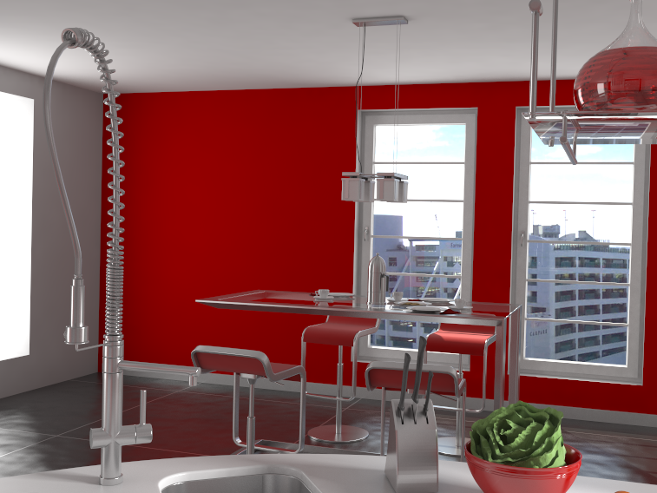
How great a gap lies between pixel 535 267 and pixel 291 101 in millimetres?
2475

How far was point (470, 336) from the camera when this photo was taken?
16.2 feet

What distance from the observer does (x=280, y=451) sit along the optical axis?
389 centimetres

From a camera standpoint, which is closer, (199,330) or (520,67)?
(520,67)

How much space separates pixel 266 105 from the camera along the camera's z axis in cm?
669

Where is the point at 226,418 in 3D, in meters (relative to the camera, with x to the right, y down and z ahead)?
(-0.75, 1.26, 5.67)

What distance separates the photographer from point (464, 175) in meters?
6.20

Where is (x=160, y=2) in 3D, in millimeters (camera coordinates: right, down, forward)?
(-893, -1305, 4150)

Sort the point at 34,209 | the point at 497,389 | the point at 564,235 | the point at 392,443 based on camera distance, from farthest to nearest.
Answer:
the point at 34,209
the point at 564,235
the point at 497,389
the point at 392,443

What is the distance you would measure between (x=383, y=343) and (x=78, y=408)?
2.45m

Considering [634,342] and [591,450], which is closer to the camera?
[591,450]

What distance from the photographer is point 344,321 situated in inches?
214

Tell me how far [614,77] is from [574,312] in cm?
491

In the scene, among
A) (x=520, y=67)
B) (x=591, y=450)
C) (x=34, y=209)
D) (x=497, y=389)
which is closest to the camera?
(x=497, y=389)

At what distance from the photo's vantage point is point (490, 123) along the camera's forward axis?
6.02m

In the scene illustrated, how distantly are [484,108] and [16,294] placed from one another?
4.13 meters

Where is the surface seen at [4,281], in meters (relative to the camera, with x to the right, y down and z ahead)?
(-2.70, 0.29, 6.56)

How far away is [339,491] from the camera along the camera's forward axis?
1.60 meters

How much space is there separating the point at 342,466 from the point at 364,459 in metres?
0.08

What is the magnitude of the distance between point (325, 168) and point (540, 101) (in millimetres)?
1842

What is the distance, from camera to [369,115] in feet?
21.2

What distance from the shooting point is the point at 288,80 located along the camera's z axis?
20.5ft

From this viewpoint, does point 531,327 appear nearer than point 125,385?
Yes
